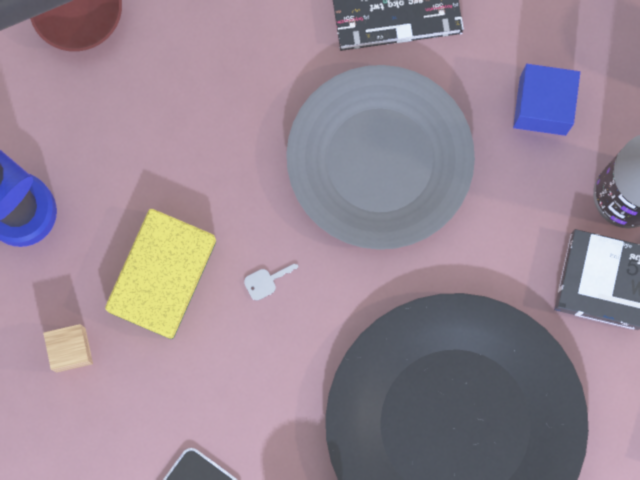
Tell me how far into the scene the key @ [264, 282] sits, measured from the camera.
Estimated at 163 centimeters.
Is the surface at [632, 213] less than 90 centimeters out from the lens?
no
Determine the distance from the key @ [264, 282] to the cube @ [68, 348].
It comes to 20 centimeters.
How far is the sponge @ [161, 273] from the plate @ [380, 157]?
Looks like 25 centimeters.
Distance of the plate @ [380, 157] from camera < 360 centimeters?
yes
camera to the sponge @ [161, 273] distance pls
Its depth is about 161 centimeters.
